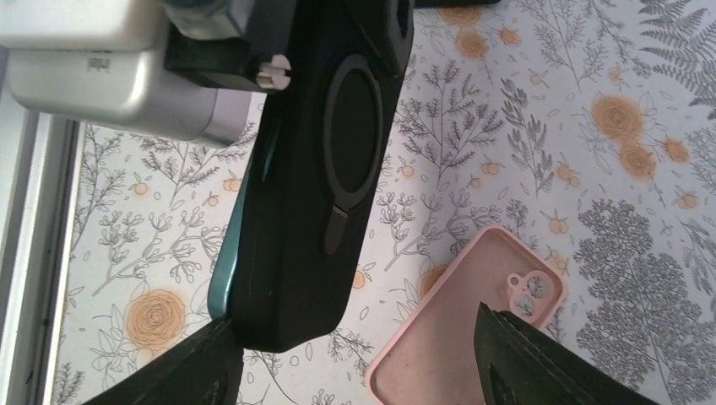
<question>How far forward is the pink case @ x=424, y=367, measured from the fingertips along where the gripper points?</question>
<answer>105 mm.</answer>
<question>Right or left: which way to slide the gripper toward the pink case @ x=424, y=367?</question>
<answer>Right.</answer>
